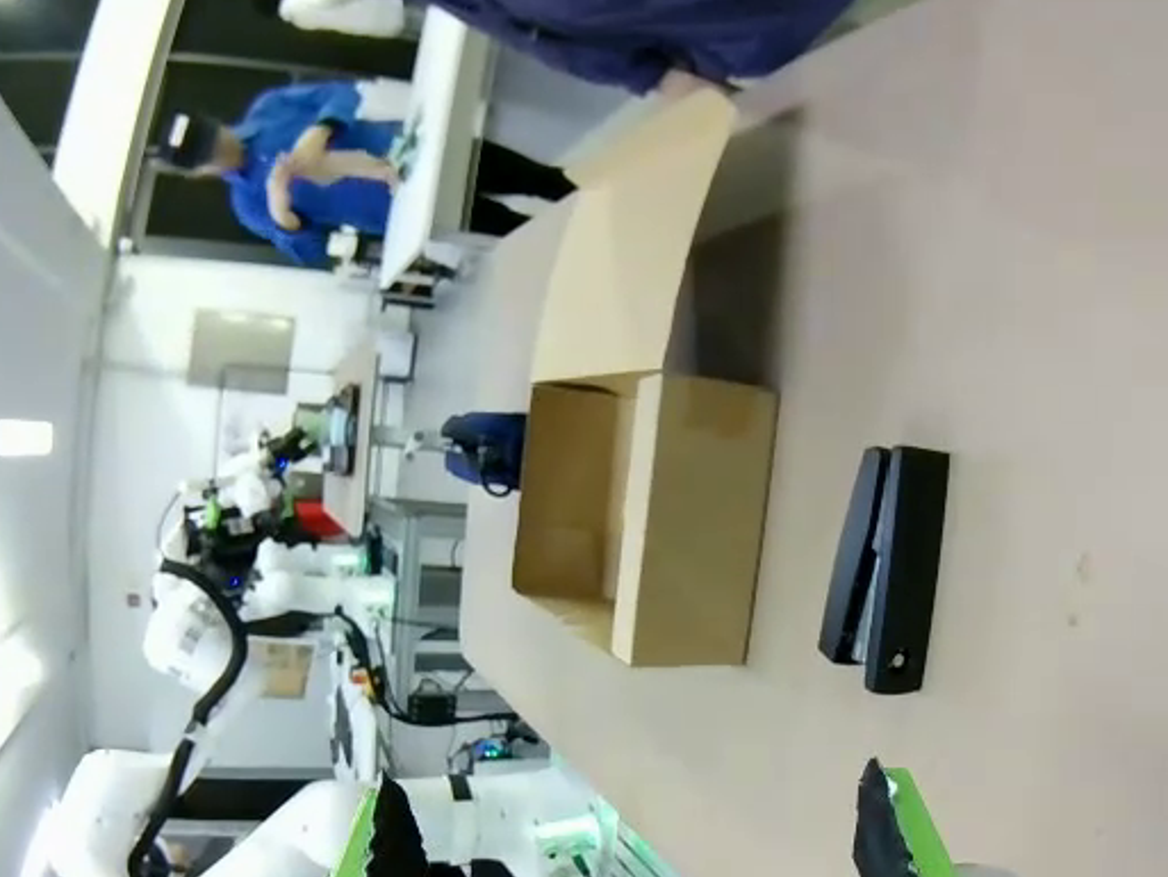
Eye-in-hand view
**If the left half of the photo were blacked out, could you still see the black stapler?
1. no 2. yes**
2

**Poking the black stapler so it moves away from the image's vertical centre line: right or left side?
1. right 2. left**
2

